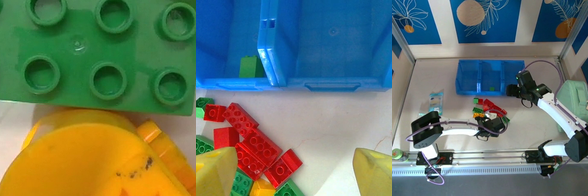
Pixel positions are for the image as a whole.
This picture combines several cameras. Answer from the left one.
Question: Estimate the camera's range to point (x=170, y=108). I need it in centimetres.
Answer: ~8.6 centimetres

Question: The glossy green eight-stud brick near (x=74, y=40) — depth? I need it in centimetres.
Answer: ~8.2 centimetres

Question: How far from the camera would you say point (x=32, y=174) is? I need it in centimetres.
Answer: ~7.2 centimetres

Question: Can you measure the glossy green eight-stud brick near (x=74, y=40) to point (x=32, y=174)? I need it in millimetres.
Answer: ~32 millimetres

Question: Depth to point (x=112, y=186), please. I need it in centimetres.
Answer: ~7.2 centimetres

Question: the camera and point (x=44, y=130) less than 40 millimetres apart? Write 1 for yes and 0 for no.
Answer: 0

